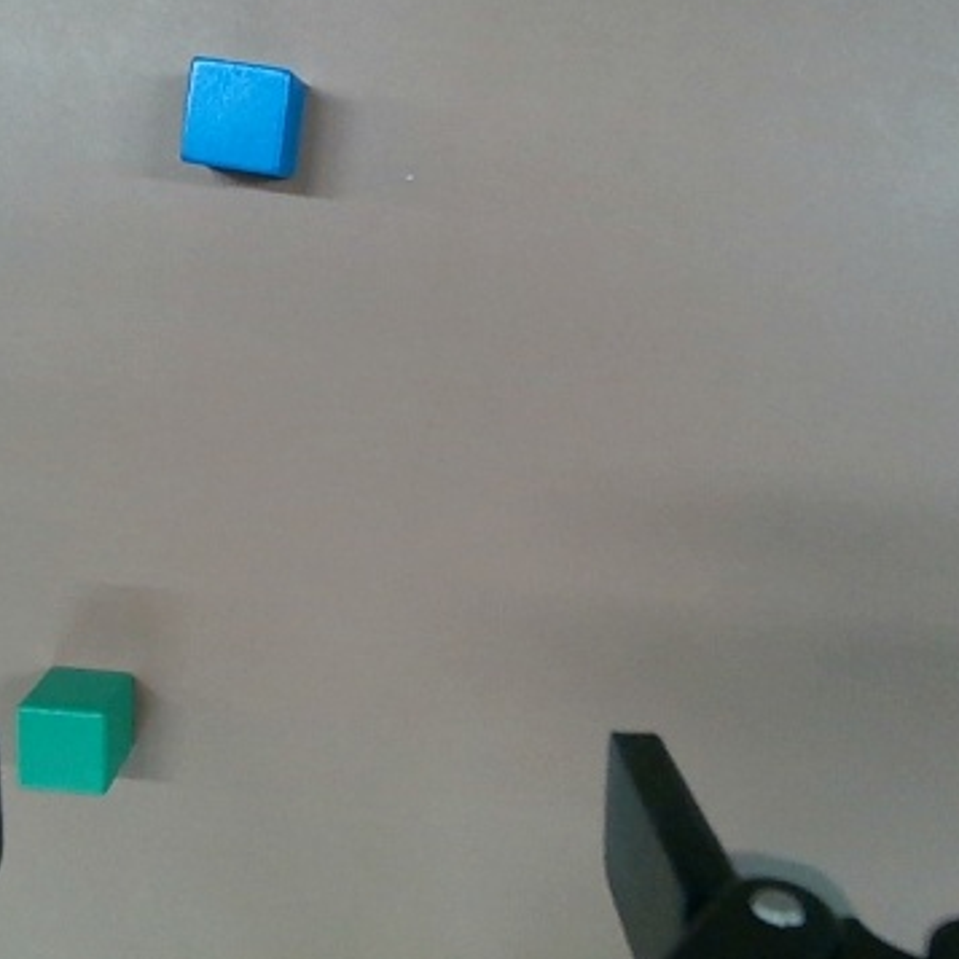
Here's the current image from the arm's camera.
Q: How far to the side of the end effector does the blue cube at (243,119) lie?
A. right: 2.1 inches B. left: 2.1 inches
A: B
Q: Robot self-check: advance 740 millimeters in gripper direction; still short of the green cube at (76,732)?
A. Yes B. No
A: B
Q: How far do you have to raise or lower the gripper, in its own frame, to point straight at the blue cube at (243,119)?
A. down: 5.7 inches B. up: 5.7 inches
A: B
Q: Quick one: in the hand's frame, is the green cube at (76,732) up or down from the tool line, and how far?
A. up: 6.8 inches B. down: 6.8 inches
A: B
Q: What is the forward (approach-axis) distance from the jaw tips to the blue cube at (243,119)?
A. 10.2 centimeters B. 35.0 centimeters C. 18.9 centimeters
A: B
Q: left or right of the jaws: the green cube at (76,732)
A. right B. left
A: B
